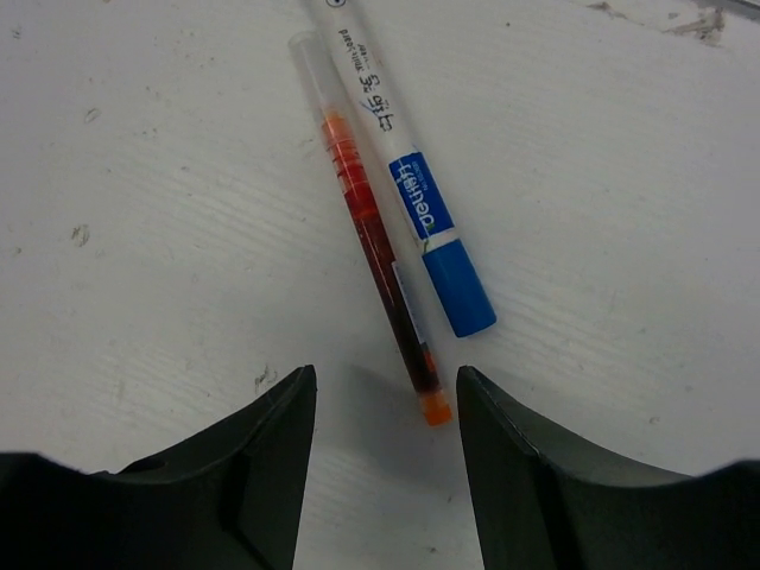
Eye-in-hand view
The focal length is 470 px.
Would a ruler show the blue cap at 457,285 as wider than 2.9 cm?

No

